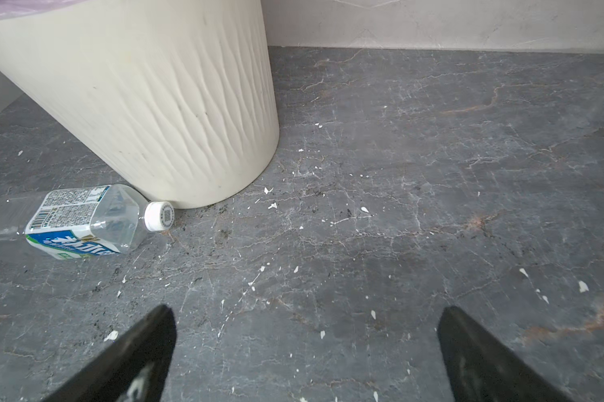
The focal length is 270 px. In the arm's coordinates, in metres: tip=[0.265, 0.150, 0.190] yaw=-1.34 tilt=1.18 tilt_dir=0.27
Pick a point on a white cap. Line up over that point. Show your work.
White cap: at (159, 211)
Going straight down, the gripper lands at: (326, 371)
Error right in the picture ≈ -0.171 m
Error up in the picture ≈ 0.131 m
Picture right, in the arm's axes = (cos(yaw), sin(yaw)) = (cos(-1.34), sin(-1.34)) = (0.229, -0.973)
Picture up, in the arm's axes = (-sin(yaw), cos(yaw)) = (0.973, 0.229)
Move = error right × picture right + error up × picture up = -0.171 × (0.229, -0.973) + 0.131 × (0.973, 0.229) = (0.088, 0.196) m
Goal = tip + move = (0.265, 0.150) + (0.088, 0.196) = (0.353, 0.346) m
Distance to move = √(0.088² + 0.196²) = 0.215 m
Already lined up (within 0.02 m)? 0.215 ≥ 0.02, so no
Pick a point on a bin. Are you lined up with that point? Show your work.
Bin: at (135, 50)
Going straight down, the gripper lands at: (326, 371)
Error right in the picture ≈ -0.115 m
Error up in the picture ≈ 0.153 m
Picture right, in the arm's axes = (cos(yaw), sin(yaw)) = (cos(-1.34), sin(-1.34)) = (0.229, -0.973)
Picture up, in the arm's axes = (-sin(yaw), cos(yaw)) = (0.973, 0.229)
Move = error right × picture right + error up × picture up = -0.115 × (0.229, -0.973) + 0.153 × (0.973, 0.229) = (0.123, 0.147) m
Goal = tip + move = (0.265, 0.150) + (0.123, 0.147) = (0.388, 0.297) m
Distance to move = √(0.123² + 0.147²) = 0.192 m
Lined up (within 0.02 m)? 0.192 ≥ 0.02, so no
